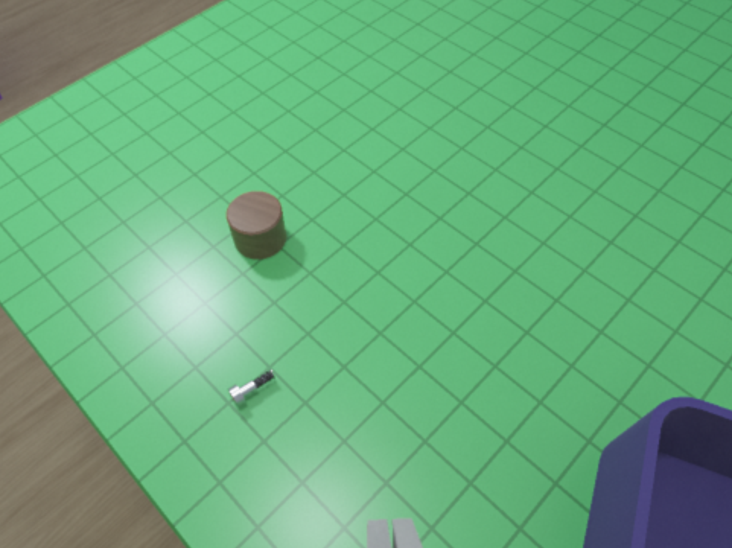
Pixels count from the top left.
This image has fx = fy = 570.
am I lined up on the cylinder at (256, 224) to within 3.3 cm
No.
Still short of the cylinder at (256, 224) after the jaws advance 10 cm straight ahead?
Yes.
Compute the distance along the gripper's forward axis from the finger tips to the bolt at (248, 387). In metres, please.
Approx. 0.171 m.
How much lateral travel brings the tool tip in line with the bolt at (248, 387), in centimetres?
Left by 5.6 cm.
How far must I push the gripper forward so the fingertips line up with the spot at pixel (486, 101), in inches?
Approx. 12.6 in.
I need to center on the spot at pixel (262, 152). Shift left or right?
Left.
